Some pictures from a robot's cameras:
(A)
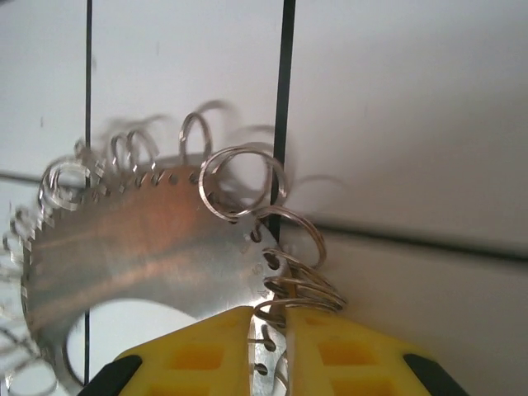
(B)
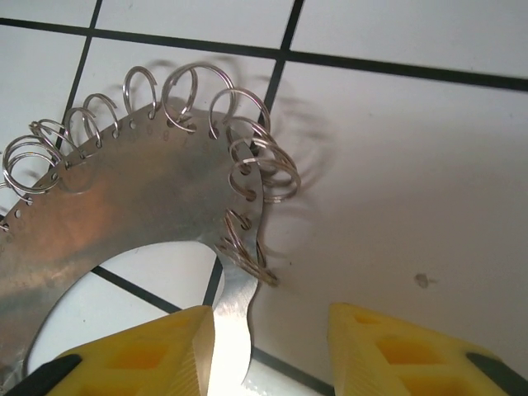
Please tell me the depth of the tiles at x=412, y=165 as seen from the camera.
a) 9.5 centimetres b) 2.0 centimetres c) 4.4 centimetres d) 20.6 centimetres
a
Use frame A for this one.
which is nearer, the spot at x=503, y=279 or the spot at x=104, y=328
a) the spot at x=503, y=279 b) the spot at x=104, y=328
a
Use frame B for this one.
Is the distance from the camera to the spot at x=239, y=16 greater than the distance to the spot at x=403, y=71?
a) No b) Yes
b
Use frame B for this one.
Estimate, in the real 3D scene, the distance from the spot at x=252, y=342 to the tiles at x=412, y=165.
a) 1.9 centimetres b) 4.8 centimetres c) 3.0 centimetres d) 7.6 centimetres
d
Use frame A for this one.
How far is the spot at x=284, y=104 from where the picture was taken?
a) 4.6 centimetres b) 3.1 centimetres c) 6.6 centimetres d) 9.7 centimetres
d
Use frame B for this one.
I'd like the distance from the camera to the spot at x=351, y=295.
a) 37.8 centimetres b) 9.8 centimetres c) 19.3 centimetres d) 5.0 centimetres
b
